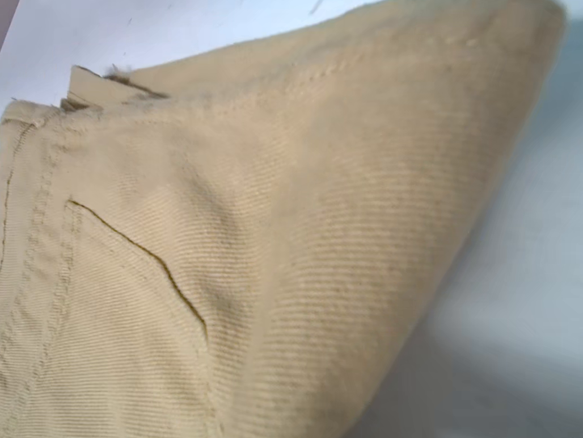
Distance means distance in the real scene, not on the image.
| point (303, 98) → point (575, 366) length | 3.7 inches |
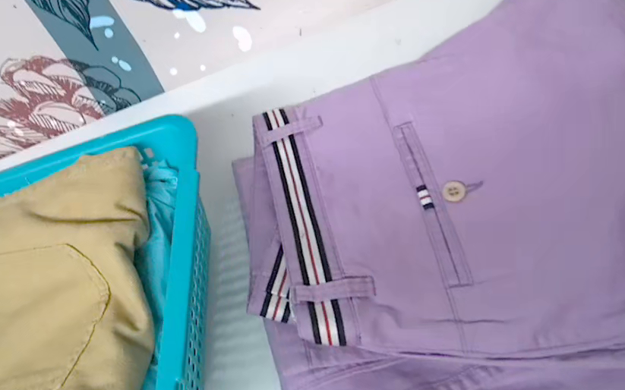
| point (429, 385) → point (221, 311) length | 6.5 inches |
